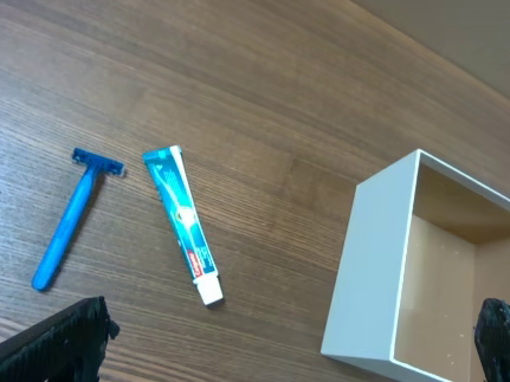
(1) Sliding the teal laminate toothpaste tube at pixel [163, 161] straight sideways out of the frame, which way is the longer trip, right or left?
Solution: right
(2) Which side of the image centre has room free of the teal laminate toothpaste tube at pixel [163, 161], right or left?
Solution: right
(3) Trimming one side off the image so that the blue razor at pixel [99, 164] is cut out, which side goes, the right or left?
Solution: left
